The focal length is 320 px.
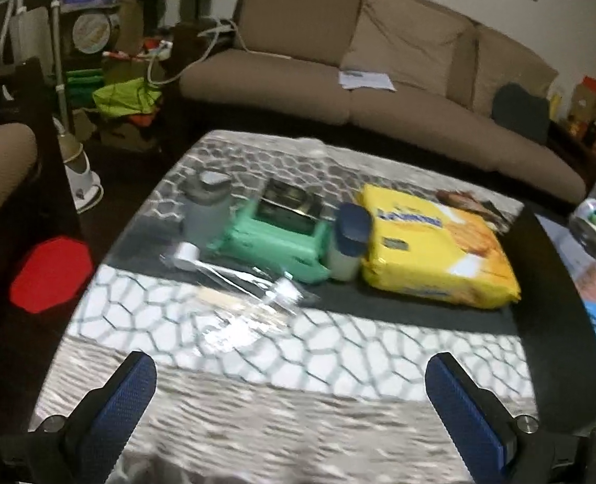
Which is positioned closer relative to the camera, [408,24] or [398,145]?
[398,145]

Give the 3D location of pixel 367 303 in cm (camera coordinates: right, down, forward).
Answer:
(7.9, 6.9, 35.9)

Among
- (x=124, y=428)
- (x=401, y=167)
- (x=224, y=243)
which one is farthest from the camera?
(x=401, y=167)

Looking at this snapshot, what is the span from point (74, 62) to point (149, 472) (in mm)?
1781

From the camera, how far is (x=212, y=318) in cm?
30.8

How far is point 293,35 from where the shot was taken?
1310 mm

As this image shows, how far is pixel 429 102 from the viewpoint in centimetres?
117.4

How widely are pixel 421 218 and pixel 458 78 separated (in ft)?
4.618

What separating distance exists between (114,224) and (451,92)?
1600 mm

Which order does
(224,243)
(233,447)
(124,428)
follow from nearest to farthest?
1. (124,428)
2. (233,447)
3. (224,243)

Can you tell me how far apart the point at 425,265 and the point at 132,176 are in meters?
1.172

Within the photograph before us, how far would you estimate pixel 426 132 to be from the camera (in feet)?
3.410

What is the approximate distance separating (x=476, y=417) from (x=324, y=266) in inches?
11.52

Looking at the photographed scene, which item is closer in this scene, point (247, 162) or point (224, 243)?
point (224, 243)

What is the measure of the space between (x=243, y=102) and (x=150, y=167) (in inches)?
18.91

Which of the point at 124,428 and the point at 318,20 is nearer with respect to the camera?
the point at 124,428

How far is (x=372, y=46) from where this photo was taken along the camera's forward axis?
49.67 inches

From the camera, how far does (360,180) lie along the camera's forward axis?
0.558 meters

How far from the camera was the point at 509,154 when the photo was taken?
3.527 ft

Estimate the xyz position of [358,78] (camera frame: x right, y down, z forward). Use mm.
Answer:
(247, -666, 1184)

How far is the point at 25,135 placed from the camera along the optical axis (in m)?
0.540

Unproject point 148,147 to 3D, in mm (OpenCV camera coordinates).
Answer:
(-635, -414, 1243)

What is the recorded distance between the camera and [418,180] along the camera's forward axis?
614 mm
